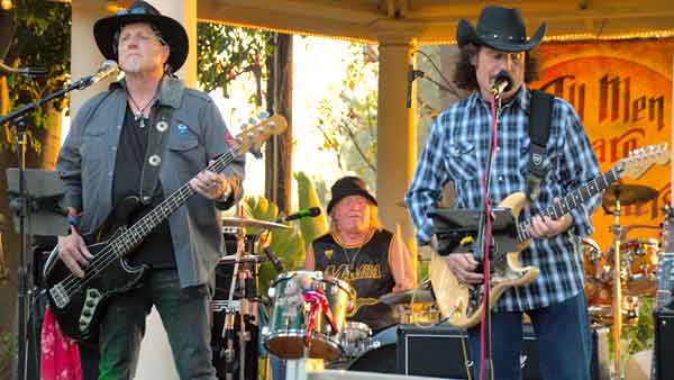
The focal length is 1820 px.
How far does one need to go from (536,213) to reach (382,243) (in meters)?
6.59

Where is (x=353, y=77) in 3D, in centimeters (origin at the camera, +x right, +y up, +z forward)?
(35, 242, 3906)

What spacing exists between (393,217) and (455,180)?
11266 mm

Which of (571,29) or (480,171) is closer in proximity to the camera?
(480,171)

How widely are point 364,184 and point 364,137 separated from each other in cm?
3627

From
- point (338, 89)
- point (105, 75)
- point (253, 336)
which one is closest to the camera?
point (105, 75)

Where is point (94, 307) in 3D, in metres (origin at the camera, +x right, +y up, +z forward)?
(-1.25, -0.61, 9.42)

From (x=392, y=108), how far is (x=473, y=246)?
12.1 meters

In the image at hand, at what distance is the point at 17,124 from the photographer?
9.81 metres

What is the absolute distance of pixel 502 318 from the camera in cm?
822

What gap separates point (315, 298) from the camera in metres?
9.70

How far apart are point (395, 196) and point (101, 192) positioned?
34.9 feet

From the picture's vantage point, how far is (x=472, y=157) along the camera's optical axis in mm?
8438

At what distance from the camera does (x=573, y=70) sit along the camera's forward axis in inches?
892

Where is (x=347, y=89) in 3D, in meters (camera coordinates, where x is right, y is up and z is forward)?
(0.26, 2.41, 43.72)

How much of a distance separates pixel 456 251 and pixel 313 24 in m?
12.4

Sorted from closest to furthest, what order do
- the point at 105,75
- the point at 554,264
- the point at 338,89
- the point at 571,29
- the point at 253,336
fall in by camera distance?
the point at 554,264 < the point at 105,75 < the point at 253,336 < the point at 571,29 < the point at 338,89

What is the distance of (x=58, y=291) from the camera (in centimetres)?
965

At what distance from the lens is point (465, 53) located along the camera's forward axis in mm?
8806

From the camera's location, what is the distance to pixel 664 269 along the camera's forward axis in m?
10.8

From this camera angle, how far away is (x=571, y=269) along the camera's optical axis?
26.8 ft

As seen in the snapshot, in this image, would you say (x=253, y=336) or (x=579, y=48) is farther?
(x=579, y=48)

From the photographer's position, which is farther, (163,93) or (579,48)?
(579,48)
